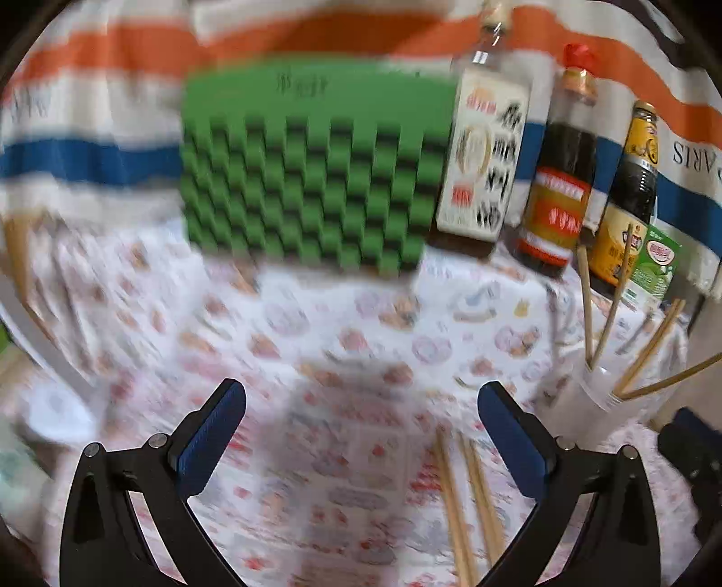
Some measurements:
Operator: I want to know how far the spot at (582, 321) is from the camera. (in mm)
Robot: 219 mm
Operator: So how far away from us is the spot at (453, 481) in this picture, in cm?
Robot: 19.2 cm
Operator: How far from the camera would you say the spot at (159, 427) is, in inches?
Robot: 7.4 in
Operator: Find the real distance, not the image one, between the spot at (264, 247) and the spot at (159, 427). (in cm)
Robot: 19.6 cm
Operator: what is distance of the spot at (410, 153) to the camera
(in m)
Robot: 0.143 m
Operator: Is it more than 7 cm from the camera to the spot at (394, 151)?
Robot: Yes
